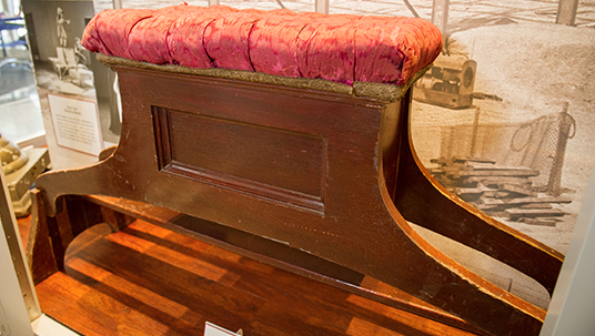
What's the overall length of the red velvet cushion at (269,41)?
50.3 cm.
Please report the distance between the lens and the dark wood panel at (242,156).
89.6 cm.
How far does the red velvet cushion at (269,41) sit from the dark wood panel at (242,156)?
21.0 cm.
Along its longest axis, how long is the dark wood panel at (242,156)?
28.3 cm.
